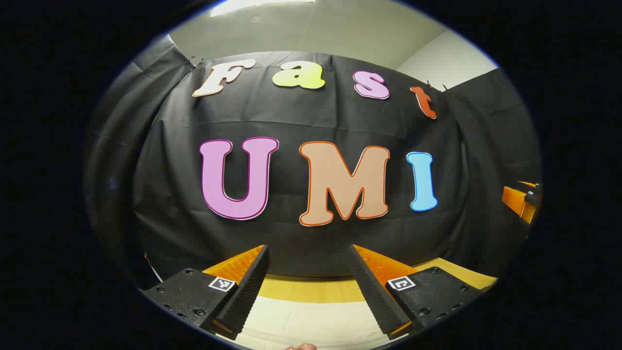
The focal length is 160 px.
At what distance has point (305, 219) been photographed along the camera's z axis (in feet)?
1.705

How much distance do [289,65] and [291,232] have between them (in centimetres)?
82.8

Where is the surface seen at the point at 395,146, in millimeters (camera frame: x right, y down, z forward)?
(352, -149, 566)

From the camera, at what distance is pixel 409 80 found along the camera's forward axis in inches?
22.33

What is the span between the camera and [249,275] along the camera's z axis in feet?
0.271

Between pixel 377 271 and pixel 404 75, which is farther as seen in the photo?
pixel 404 75

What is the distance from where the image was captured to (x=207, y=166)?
0.482 m

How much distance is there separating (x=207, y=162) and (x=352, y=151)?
54.0 centimetres

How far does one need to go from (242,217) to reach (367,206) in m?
0.459

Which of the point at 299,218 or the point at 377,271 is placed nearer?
the point at 377,271

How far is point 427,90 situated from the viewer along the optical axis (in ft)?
1.833

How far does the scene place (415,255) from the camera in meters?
0.560

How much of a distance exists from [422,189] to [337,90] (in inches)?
24.04

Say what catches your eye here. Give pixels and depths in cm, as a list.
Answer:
- yellow-wood counter (311, 288): 47.6 cm

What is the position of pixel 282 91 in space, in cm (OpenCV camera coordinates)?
(-11.6, -39.6, 53.4)

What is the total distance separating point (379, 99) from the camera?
0.555 meters

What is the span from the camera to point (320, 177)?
0.524m
